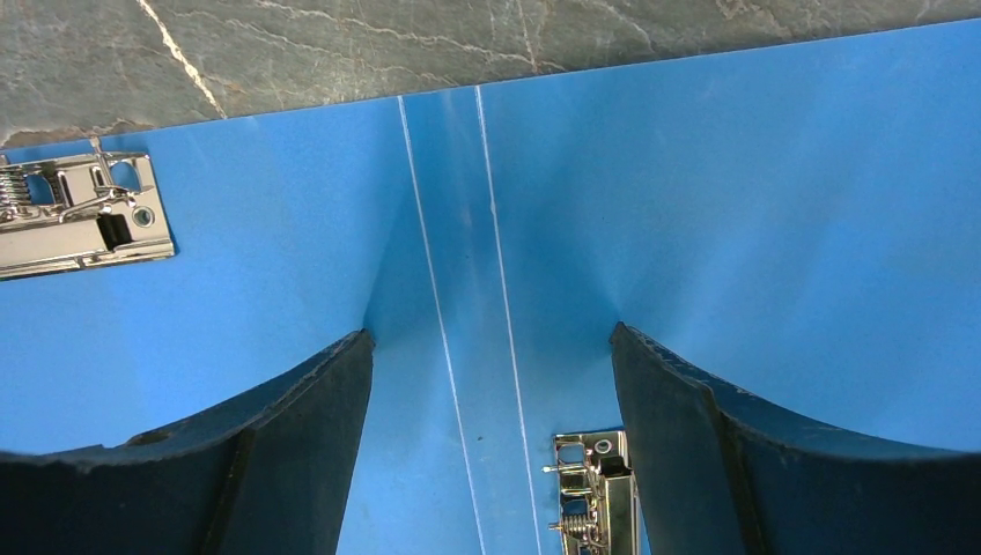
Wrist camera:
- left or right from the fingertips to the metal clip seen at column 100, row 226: Left.
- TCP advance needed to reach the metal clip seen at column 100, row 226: 0.016 m.
